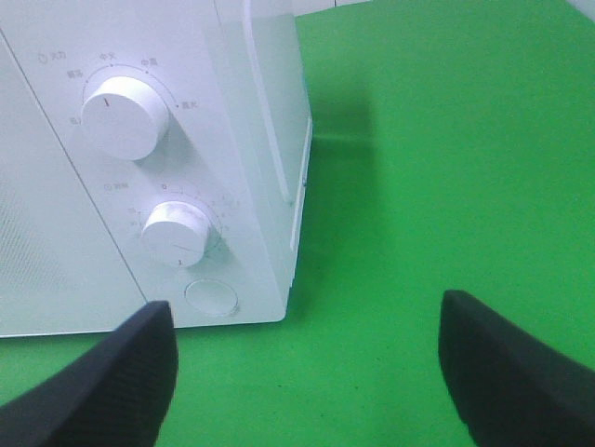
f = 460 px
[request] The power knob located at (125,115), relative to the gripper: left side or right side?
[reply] Should be left.
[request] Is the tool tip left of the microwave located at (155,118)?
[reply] Nope
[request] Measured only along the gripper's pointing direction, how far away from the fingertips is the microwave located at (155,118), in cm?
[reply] Around 11.7 centimetres forward.
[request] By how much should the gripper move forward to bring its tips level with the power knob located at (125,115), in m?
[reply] About 0.116 metres, forward only.
